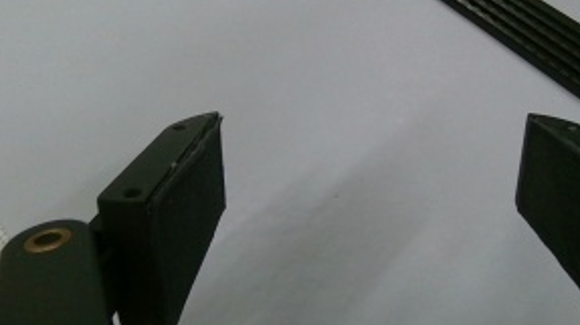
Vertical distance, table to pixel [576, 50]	0.0 centimetres.
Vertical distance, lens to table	12.7 centimetres.
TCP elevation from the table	2.6 centimetres.
